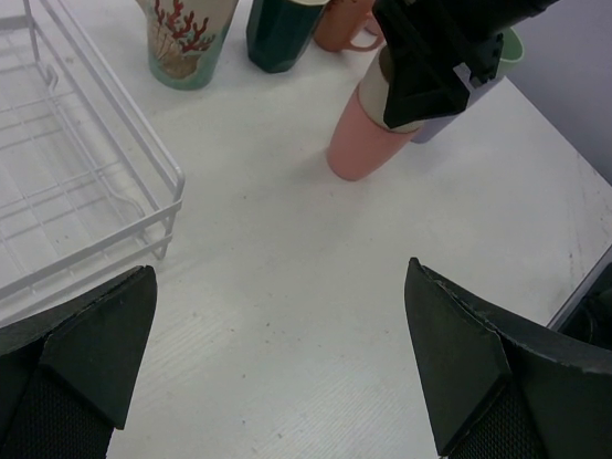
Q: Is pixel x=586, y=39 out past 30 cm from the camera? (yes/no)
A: yes
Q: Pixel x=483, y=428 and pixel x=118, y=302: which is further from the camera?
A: The farther one is pixel x=118, y=302.
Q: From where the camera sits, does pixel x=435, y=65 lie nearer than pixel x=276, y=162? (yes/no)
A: yes
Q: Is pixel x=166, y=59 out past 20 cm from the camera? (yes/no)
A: yes
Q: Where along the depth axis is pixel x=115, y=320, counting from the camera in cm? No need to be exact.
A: Pixel x=115, y=320 sits about 12 cm away.
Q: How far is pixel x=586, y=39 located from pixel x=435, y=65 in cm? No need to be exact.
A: Close to 55 cm.
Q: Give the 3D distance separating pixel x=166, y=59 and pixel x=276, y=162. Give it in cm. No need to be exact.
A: That's roughly 16 cm.
